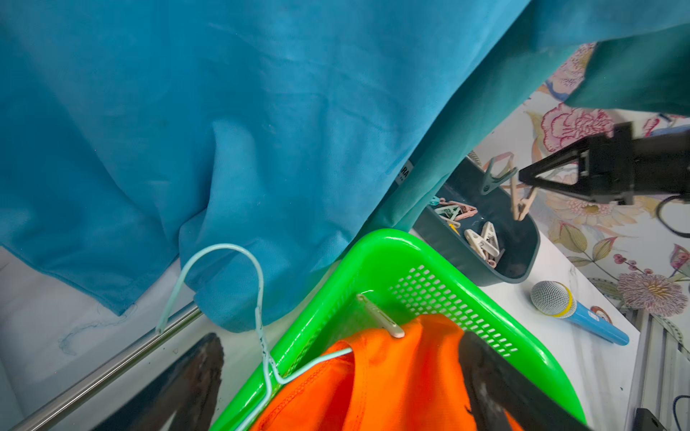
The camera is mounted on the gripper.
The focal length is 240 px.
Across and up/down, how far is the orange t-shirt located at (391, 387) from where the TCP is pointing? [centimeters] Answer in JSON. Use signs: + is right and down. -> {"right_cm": 4.6, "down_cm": 15.0}
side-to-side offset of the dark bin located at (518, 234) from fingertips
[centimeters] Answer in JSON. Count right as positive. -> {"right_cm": 30.3}
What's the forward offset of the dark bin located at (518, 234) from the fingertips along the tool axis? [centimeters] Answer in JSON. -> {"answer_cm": 28.9}
